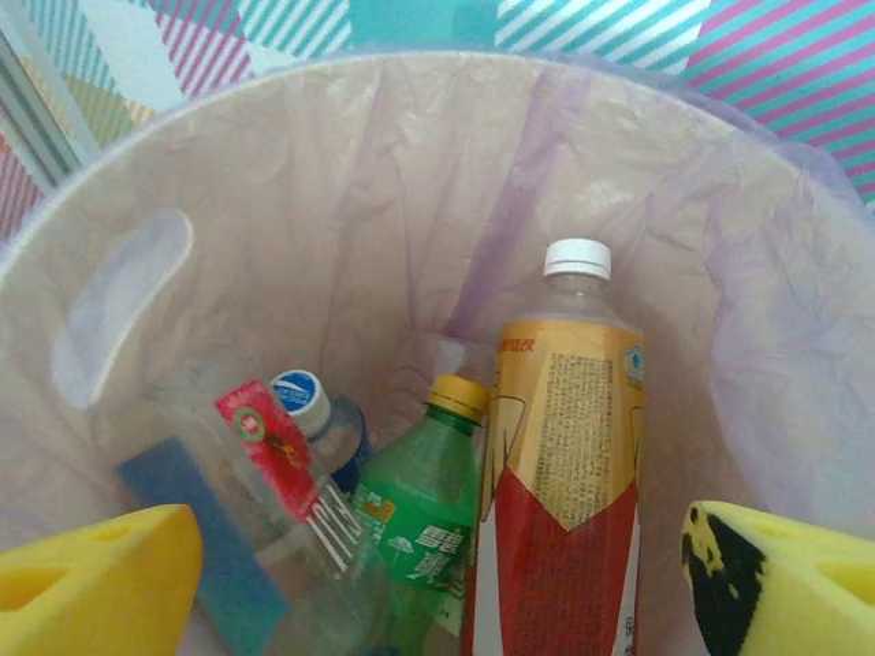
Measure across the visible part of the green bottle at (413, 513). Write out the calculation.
Physical size ≈ 10.4 cm
Opposite edges: (391, 603), (448, 375)
Apparent size = √((448 − 391)² + (603 − 375)²) = 235 px
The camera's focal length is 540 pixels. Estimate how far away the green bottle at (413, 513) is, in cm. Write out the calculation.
Depth = focal length × physical size / apparent size = 540 × 10.4 / 235 = 23.9 cm
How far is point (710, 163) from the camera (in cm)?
20.6
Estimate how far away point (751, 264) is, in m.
0.20
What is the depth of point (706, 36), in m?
0.21
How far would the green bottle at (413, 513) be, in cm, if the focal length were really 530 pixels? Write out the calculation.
Depth = focal length × physical size / apparent size = 530 × 10.4 / 235 = 23.5 cm
